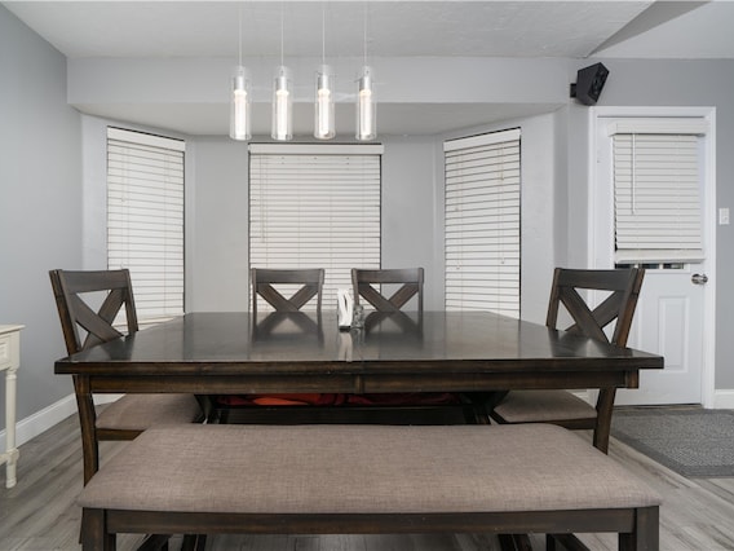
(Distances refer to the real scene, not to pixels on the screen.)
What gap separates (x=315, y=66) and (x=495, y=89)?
133 cm

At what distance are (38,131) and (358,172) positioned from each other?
2382 mm

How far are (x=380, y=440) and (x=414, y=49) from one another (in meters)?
2.79

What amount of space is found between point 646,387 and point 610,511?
2850 millimetres

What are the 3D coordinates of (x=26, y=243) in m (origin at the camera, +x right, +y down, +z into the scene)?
(-2.12, -0.20, 2.64)

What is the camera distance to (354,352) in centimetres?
130

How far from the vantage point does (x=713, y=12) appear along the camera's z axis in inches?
108

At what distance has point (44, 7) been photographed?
2493mm

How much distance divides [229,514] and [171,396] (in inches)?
35.9

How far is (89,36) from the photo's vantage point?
2.80 meters

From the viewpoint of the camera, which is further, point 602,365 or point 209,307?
point 209,307

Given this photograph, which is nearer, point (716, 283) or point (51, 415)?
point (51, 415)

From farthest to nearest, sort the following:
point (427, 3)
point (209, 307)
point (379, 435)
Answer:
point (209, 307) > point (427, 3) > point (379, 435)

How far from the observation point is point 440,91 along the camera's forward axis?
3178 millimetres

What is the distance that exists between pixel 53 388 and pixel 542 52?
4132 mm

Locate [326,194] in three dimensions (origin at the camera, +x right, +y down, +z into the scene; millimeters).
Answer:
(-376, -743, 3955)

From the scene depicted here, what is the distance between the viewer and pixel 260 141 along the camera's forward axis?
3852 mm

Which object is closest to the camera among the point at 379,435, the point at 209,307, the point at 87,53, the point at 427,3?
the point at 379,435

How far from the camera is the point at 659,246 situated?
3.31 meters

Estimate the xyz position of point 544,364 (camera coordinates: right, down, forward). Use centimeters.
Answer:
(49, 25, 121)

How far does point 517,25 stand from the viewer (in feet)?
9.05

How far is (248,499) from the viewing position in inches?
36.1
